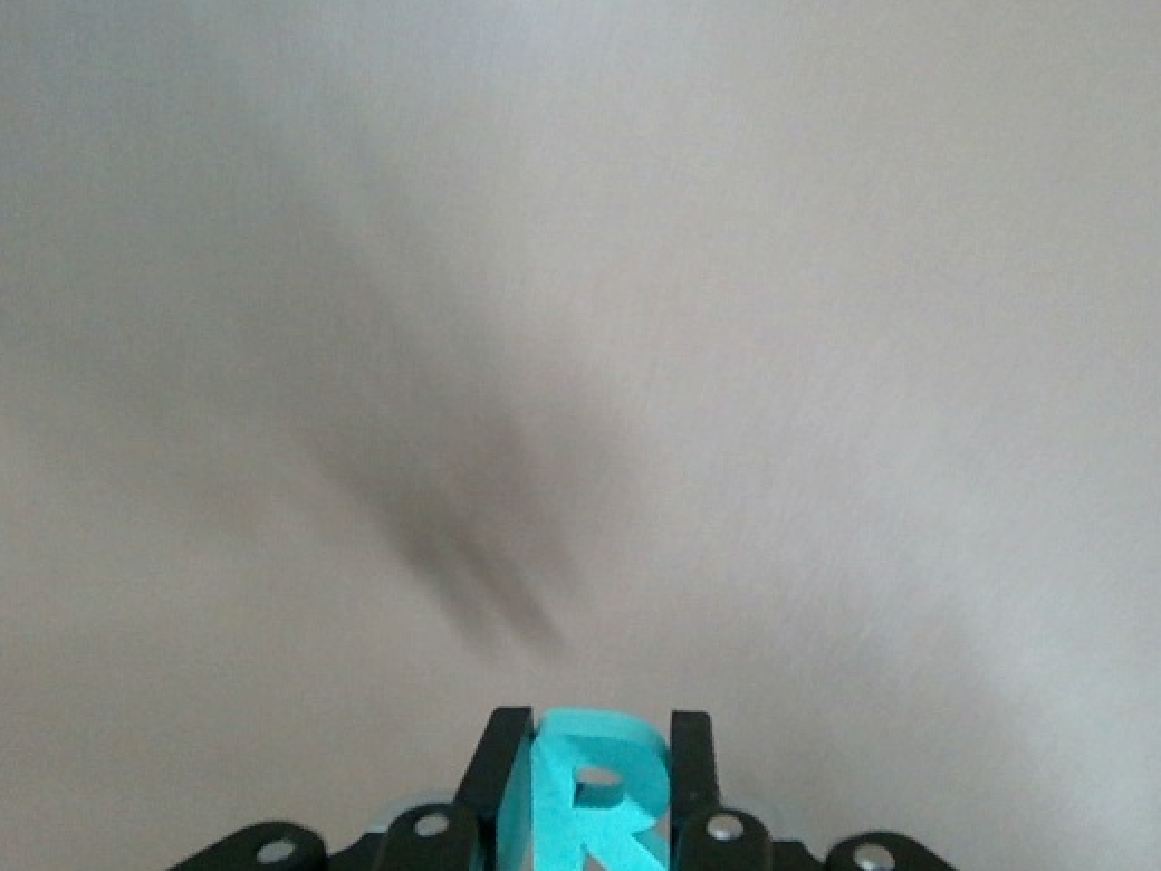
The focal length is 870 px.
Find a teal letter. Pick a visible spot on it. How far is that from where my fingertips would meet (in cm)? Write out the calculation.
Where the fingertips would meet: pixel (600, 787), depth: about 16.4 cm
Teal letter: pixel (599, 818), depth: about 15.5 cm
Ahead = object depth - fingertip depth = 15.5 - 16.4 = -0.9 cm
Right of the fingertips: about 0.0 cm
Down from the fingertips: about 0.2 cm
Total distance = sqrt(ahead^2 + right^2 + down^2) = sqrt((-0.9)^2 + 0.0^2 + 0.2^2) = 0.9 cm
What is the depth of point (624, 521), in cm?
22.5
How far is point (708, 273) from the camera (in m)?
0.21
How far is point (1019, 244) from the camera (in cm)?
21.7
